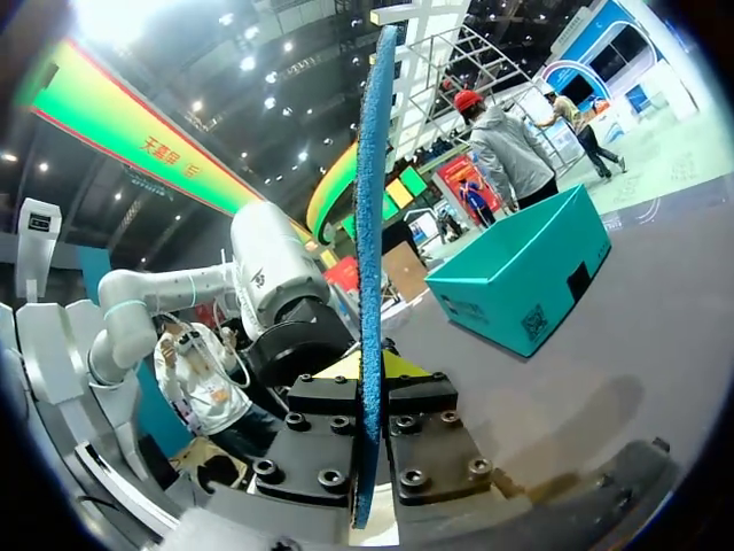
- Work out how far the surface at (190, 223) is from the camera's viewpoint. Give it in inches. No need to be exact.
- About 213 inches.
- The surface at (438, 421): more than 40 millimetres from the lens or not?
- Yes.
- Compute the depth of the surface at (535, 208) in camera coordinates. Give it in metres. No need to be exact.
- About 0.47 metres.
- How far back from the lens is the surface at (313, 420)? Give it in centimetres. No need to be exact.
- About 7 centimetres.
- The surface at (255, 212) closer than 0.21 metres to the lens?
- No.
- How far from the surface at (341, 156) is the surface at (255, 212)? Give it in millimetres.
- About 7973 millimetres.
